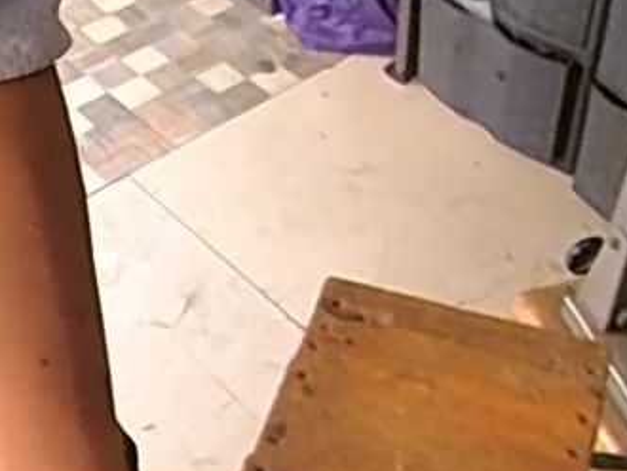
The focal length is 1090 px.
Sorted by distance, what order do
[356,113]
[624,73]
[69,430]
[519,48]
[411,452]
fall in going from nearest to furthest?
[69,430] < [411,452] < [624,73] < [519,48] < [356,113]

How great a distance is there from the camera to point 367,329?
954 millimetres

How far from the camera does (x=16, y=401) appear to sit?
265 mm

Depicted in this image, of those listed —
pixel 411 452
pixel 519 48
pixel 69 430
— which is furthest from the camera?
pixel 519 48

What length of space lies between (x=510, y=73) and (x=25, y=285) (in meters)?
1.489

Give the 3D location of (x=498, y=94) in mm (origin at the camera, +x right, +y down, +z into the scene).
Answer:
(285, -217, 1732)

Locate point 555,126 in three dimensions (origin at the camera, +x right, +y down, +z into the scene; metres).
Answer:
(0.358, -0.160, 1.664)

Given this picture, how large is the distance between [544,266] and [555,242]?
45 mm

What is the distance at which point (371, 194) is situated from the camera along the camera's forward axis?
1.719 metres

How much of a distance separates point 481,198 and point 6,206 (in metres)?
1.439

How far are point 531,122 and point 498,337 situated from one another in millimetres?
809

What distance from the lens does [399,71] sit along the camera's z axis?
1.905 m

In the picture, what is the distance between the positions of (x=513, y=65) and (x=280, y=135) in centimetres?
40.5

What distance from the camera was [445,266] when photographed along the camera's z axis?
1.611 m

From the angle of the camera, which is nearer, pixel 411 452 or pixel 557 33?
pixel 411 452

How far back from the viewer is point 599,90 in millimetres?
1555

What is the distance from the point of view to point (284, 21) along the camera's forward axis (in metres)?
2.018

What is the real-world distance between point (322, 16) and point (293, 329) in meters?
0.675

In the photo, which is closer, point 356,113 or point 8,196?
point 8,196

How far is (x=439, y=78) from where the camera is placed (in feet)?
5.996

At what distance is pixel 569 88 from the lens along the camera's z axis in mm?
1617

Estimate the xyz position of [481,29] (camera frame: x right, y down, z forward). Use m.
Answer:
(0.254, -0.311, 1.711)

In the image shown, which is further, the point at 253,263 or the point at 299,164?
the point at 299,164
